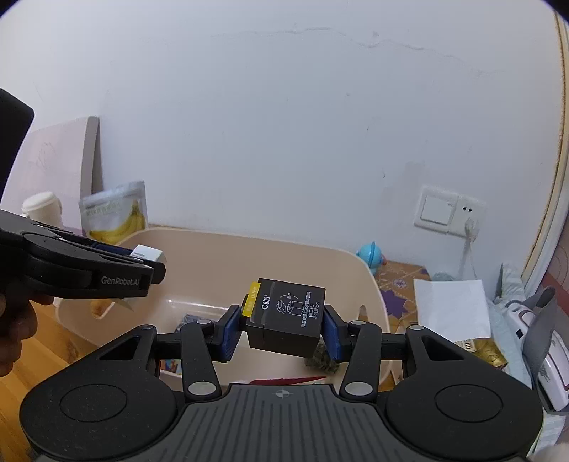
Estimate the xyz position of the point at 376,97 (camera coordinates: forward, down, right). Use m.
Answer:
(0.416, -0.287, 0.178)

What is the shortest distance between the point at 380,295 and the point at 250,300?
158 mm

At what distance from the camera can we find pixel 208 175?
54.2 centimetres

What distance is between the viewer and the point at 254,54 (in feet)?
1.349

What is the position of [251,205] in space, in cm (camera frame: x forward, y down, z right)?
(55.8, -9.4, -6.3)

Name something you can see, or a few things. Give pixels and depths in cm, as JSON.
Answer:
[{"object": "tilted black carton", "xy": [286, 318], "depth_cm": 11.7}, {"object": "cracked white wall", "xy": [285, 124], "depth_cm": 47.1}]

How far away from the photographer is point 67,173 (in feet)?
1.674

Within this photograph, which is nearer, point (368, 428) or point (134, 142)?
point (368, 428)

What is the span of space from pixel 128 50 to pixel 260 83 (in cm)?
36.1

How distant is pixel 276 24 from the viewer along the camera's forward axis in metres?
0.375

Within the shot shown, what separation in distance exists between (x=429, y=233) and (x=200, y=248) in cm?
46.4

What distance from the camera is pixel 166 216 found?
0.604 m

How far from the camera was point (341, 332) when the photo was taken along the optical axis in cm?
10.1

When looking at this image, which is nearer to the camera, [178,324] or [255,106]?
[178,324]

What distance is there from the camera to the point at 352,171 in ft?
1.612

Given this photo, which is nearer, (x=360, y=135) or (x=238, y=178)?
(x=360, y=135)

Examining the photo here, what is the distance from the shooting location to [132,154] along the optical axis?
54.3cm

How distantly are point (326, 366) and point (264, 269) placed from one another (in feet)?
0.468
